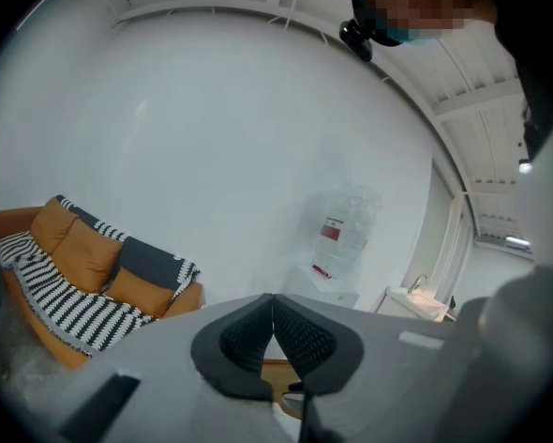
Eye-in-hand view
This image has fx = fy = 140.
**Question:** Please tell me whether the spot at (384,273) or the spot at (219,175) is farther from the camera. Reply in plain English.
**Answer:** The spot at (384,273) is more distant.

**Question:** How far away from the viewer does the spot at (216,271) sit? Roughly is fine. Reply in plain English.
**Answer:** Depth: 0.79 m.

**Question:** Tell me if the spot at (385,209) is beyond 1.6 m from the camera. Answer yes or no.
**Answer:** No.

